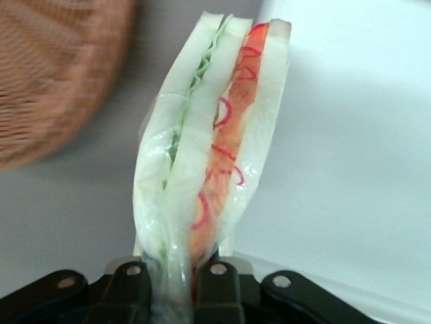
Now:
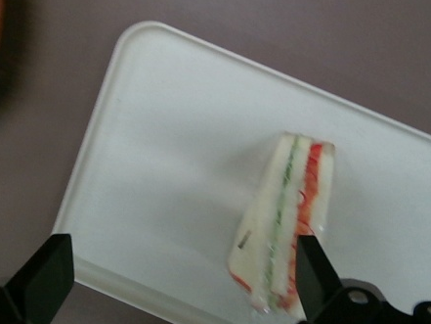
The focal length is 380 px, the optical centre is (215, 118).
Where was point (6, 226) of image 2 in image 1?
hidden
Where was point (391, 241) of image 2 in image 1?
out of view
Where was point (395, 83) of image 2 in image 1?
out of view
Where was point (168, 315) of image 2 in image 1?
hidden
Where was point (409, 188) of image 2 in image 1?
out of view
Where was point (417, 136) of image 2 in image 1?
out of view
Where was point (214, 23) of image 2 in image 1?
out of view
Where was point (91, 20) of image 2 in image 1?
out of view
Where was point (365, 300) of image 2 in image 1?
on the gripper
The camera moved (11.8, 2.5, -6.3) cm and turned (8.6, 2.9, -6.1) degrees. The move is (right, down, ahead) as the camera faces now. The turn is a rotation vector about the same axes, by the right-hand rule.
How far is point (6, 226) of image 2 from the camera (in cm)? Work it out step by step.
Match in image 1: hidden, so can't triangulate
Estimated depth ≈ 38.3 cm
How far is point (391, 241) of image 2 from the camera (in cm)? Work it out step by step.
Match in image 1: out of view, so can't triangulate
Estimated depth ≈ 34.6 cm
